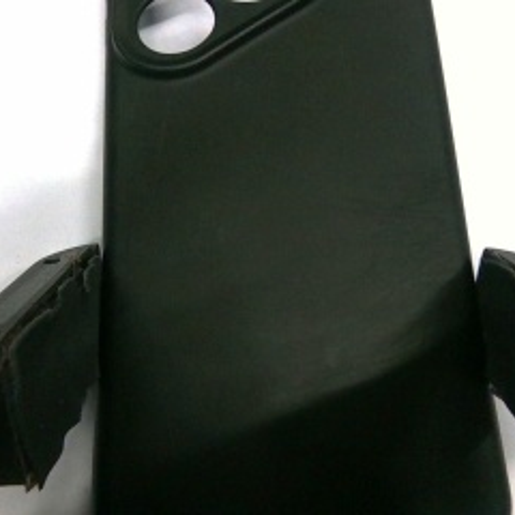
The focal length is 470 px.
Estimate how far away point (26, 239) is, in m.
0.133
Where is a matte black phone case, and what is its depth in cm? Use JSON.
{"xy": [297, 400], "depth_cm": 9.7}
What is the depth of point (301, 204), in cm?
11.1
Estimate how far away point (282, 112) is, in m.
0.120
